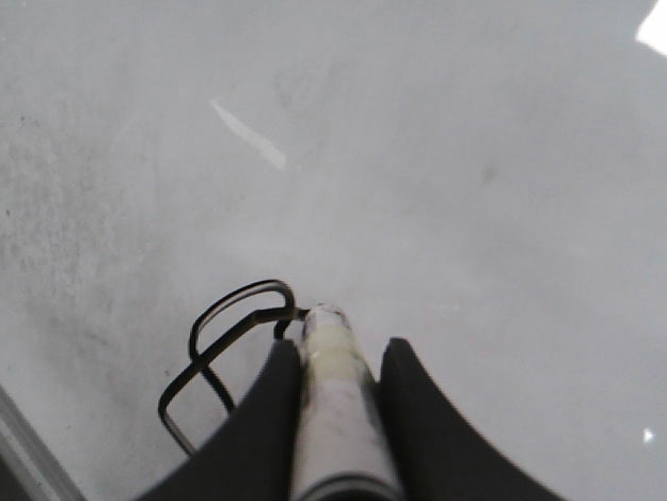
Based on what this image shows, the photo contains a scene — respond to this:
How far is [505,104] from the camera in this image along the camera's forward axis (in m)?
0.17

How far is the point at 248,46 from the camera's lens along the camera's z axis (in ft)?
0.67

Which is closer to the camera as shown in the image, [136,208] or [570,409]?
[570,409]

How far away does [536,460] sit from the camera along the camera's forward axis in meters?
0.17

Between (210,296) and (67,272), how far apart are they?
3.00 inches

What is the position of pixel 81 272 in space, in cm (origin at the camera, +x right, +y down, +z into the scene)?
(-11.2, 1.0, 23.5)

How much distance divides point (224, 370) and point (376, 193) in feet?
0.30

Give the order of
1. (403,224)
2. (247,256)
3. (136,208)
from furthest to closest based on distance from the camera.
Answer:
(136,208), (247,256), (403,224)

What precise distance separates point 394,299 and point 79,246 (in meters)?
0.15

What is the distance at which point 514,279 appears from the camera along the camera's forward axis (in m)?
0.17

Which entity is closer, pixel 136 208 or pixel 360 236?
pixel 360 236

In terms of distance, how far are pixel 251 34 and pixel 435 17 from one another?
0.239 ft

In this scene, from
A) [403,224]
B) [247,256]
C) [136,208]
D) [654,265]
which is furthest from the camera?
[136,208]

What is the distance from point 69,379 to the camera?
236mm

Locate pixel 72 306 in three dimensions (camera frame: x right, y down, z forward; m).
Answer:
(-0.117, 0.025, 0.237)

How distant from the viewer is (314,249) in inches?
7.66

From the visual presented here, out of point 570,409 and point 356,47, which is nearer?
point 570,409

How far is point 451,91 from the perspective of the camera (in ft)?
0.58

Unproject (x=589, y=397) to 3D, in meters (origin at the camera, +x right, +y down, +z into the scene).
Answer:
(0.077, 0.044, 0.160)

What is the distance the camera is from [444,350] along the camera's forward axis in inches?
6.94

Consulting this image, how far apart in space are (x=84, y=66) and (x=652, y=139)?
22.8cm

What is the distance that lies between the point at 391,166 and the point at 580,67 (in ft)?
0.22

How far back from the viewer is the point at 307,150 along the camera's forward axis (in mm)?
196
